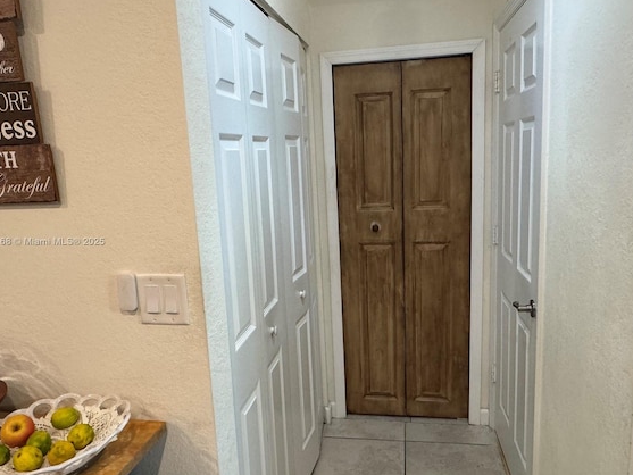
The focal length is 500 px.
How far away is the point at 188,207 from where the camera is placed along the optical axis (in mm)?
1142

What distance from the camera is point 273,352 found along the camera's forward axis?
1799 mm

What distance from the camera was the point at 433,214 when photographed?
2.59m

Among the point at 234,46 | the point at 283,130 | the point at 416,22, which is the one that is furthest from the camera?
the point at 416,22

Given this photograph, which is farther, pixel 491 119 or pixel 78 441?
pixel 491 119

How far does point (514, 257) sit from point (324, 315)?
1079mm

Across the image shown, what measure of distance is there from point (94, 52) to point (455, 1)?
1849 millimetres

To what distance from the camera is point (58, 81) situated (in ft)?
3.80

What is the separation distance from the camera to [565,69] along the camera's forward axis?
1.47 metres

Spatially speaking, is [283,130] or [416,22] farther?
[416,22]

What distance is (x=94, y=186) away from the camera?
118 centimetres

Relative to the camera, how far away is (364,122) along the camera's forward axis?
8.45 ft

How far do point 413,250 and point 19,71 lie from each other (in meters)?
1.96

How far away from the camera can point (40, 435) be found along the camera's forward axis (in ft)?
3.38

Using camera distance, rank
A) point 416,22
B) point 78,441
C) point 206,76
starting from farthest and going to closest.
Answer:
point 416,22 > point 206,76 > point 78,441

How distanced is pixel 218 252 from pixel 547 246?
108 centimetres

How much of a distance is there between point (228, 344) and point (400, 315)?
1.54m

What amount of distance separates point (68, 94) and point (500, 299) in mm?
2011

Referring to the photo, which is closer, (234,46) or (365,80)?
(234,46)

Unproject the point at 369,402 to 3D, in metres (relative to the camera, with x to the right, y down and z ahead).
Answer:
(0.30, 0.94, 2.85)

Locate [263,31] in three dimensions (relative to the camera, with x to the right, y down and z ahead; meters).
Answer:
(-0.18, -0.71, 1.75)

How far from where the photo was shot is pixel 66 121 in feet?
3.82

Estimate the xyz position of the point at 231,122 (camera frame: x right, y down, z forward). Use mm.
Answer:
(-239, -324, 1415)
